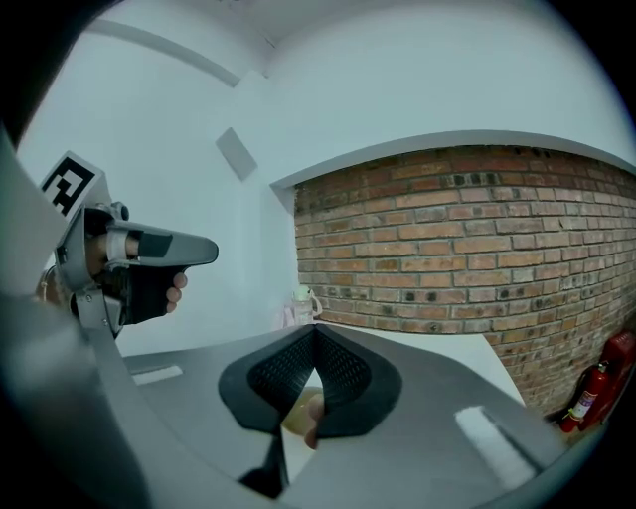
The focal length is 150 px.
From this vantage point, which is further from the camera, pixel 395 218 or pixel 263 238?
pixel 263 238

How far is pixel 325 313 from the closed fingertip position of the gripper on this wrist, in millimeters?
616

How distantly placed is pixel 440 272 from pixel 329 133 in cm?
63.7

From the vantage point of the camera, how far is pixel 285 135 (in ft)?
1.828

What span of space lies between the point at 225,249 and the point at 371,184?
63.5cm

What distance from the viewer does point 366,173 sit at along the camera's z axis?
1.838 feet

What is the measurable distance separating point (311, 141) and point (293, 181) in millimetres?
190

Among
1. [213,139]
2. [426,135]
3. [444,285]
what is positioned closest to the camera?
[426,135]

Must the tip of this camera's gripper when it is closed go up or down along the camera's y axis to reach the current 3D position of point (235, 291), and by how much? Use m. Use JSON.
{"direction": "down", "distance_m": 0.099}

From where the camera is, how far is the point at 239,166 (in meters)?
0.594

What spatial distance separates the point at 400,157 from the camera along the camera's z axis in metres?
0.483

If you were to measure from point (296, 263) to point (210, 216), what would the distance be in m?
0.446

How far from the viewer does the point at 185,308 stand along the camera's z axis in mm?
373

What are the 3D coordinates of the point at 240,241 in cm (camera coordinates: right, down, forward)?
(-31.8, -4.4, 59.1)

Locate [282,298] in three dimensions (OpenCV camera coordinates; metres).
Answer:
(-0.158, 0.220, 0.669)

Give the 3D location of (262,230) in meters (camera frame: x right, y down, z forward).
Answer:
(-0.226, -0.090, 0.606)

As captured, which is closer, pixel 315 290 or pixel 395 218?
pixel 395 218

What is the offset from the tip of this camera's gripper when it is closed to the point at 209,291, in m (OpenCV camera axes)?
(-0.363, 0.086, 0.337)

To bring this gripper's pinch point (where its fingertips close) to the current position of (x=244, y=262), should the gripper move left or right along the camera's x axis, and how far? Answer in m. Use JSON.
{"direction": "left", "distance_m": 0.280}

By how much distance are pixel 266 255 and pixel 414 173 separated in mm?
674

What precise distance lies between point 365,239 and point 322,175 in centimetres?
36.3

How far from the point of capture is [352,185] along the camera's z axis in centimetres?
59.4

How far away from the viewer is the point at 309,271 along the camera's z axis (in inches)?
28.15

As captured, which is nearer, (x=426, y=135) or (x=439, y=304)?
(x=426, y=135)

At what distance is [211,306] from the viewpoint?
17.12 inches

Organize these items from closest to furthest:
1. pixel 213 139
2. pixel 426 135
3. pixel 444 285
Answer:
pixel 426 135
pixel 444 285
pixel 213 139

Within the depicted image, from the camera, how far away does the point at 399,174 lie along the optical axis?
0.493 m
